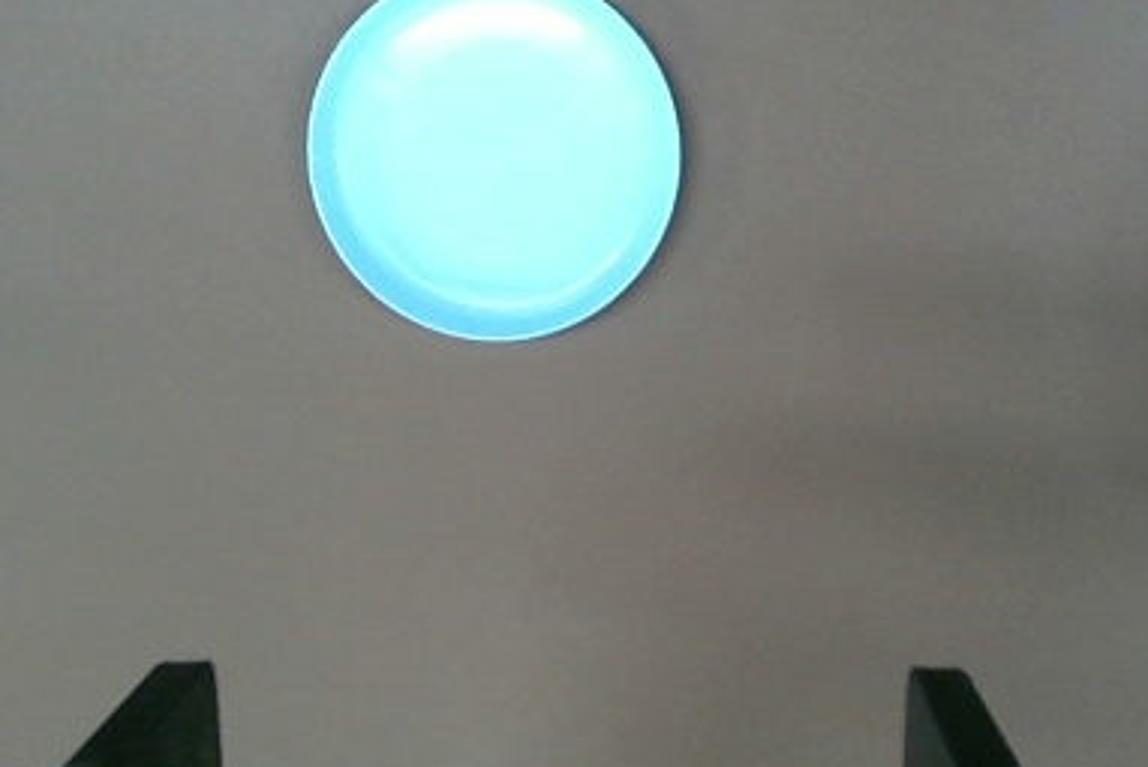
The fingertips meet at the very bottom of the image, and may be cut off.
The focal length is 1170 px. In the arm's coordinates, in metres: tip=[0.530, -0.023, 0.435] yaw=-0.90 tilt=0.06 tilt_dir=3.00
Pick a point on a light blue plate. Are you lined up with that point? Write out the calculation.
Light blue plate: pixel (494, 121)
Spot straight below the gripper: (655, 301)
Error right in the image ≈ -0.078 m
Error up in the image ≈ 0.093 m
Image right, in the arm's axes = (cos(yaw), sin(yaw)) = (cos(-0.90), sin(-0.90)) = (0.622, -0.783)
Image up, in the arm's axes = (-sin(yaw), cos(yaw)) = (0.783, 0.622)
Move = error right · image right + error up · image up = -0.078 · (0.622, -0.783) + 0.093 · (0.783, 0.622) = (0.024, 0.119) m
New position = tip + move = (0.530, -0.023) + (0.024, 0.119) = (0.554, 0.096) m
Length of the move = √(0.024² + 0.119²) = 0.121 m
Lined up (within 0.02 m)? 0.121 ≥ 0.02, so no
